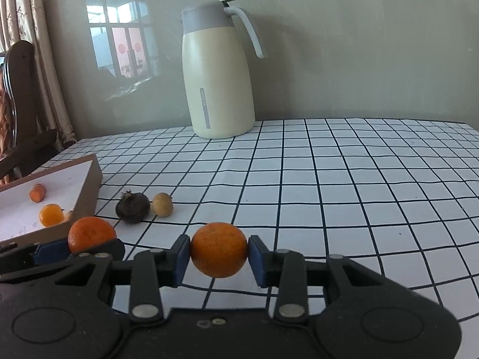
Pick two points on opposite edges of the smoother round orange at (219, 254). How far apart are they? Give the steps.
Actual size ≈ 3.0 cm
Edge pixels: (219, 222), (219, 277)
Size in the image = 277 - 222 = 55 px
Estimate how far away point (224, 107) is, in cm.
44.8
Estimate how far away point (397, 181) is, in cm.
26.1
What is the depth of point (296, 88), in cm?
51.7
